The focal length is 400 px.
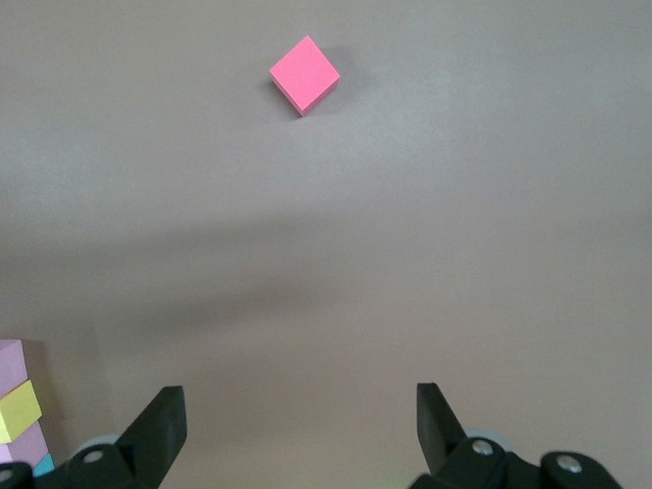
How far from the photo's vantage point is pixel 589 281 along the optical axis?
0.573 meters

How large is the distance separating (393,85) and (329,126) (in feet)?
0.326

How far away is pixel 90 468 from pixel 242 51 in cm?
50.6

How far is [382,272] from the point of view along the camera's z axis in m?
0.562

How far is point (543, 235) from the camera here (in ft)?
1.831

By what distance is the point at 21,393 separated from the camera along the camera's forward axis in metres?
0.551

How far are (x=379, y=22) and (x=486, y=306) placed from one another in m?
0.415

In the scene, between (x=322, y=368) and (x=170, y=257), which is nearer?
(x=170, y=257)

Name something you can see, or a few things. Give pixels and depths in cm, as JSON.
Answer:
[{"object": "red cube", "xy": [305, 75], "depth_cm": 45.1}]

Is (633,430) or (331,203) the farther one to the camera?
(633,430)

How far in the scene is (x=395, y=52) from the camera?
19.91 inches

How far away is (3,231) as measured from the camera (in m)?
0.534

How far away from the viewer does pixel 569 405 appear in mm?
613

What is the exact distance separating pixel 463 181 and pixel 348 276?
0.672ft

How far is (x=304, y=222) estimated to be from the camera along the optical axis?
54.5cm

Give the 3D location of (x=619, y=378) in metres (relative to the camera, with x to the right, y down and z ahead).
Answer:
(0.452, 0.206, 0.606)

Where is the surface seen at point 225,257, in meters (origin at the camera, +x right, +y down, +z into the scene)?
(-0.144, 0.016, 0.551)

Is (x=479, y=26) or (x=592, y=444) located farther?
(x=592, y=444)
